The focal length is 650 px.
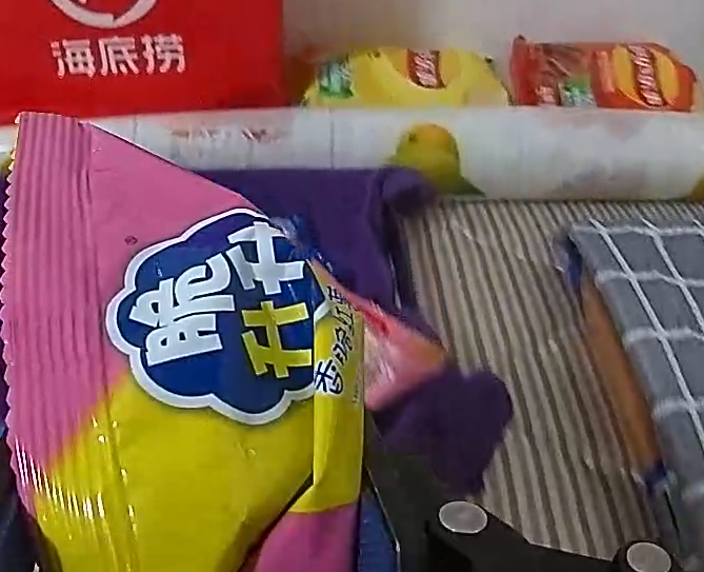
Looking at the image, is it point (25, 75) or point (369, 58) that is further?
point (369, 58)

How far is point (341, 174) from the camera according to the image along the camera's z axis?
0.389 m

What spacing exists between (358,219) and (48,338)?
0.974ft

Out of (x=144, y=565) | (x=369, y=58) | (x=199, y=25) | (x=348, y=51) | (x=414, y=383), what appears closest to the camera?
(x=144, y=565)

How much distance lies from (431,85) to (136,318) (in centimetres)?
41.3

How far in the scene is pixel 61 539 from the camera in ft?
0.244

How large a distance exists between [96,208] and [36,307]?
0.019m

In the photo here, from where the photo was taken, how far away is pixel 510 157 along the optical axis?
0.405 meters

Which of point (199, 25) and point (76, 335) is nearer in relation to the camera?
point (76, 335)

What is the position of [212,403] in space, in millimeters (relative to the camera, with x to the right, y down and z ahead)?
(-18, 16, 84)

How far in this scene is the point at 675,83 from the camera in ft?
1.575

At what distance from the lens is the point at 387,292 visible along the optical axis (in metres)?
0.340

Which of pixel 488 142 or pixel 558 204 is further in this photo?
pixel 558 204

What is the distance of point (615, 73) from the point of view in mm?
482

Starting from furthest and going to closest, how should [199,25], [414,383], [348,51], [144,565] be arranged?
[348,51]
[199,25]
[414,383]
[144,565]

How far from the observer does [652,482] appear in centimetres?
27.2

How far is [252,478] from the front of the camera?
0.083m

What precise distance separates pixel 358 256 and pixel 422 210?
86 millimetres

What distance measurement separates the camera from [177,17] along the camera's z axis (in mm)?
376

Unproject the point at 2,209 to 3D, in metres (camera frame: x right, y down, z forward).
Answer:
(-0.226, -0.048, 0.376)

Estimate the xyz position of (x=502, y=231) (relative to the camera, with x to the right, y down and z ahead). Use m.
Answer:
(0.099, -0.034, 0.415)

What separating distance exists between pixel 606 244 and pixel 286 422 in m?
0.304

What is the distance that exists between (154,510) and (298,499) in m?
0.020
